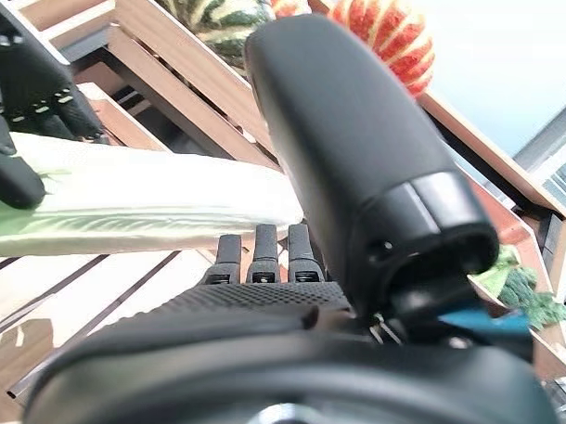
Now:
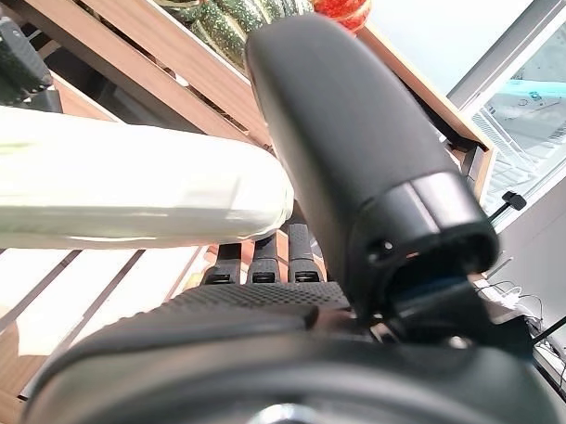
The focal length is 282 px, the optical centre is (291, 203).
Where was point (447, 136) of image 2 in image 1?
[516, 202]
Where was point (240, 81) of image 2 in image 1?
hidden
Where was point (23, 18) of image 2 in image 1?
[126, 81]
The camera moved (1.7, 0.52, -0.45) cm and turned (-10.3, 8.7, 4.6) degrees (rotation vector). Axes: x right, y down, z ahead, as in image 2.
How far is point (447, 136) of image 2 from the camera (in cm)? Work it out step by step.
In image 1: (516, 202)
Lens distortion: small
Without the rotation = (516, 202) rotated by (10.3, -8.7, -4.6) degrees = (454, 138)
Shift in x = 454 - 447 = 7 px, too small to triangulate
Estimated depth ≈ 79.0 cm
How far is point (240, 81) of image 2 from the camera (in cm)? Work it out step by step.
In image 1: hidden, so can't triangulate
Estimated depth ≈ 40.0 cm
